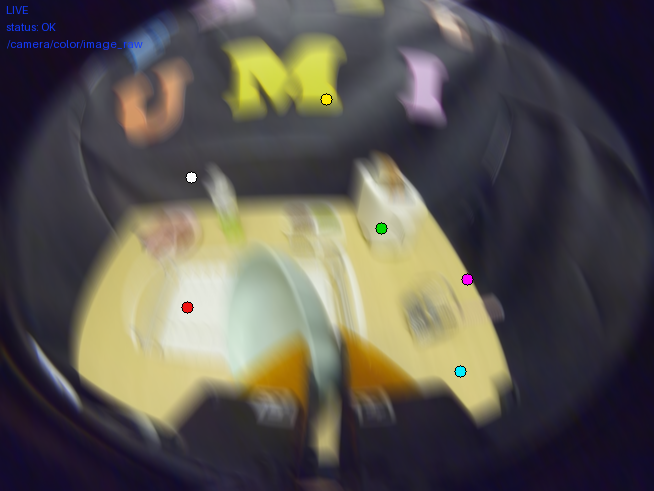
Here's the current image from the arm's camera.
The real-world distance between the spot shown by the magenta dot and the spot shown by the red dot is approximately 75.0 cm.
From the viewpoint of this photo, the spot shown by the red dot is 41.5 cm away.
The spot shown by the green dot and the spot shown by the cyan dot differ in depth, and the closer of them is the spot shown by the cyan dot.
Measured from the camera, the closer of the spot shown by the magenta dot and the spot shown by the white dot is the spot shown by the magenta dot.
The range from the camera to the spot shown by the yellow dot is 54.7 cm.
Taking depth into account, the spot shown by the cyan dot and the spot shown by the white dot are 106.0 cm apart.
